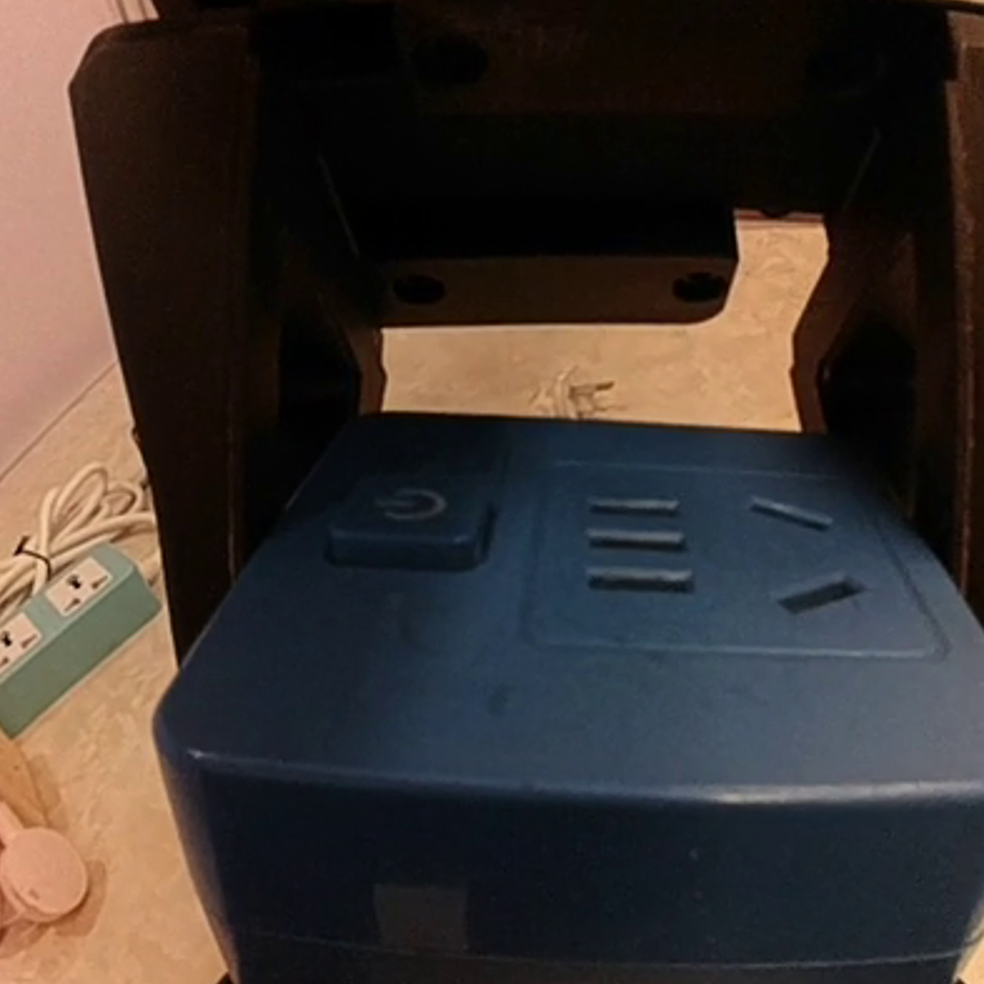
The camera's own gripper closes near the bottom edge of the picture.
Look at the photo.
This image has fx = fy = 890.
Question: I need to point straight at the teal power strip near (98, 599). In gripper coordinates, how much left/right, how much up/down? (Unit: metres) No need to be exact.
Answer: 0.24 metres left; 0.13 metres down.

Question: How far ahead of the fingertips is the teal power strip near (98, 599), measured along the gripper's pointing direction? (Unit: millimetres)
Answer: Approx. 287 millimetres.

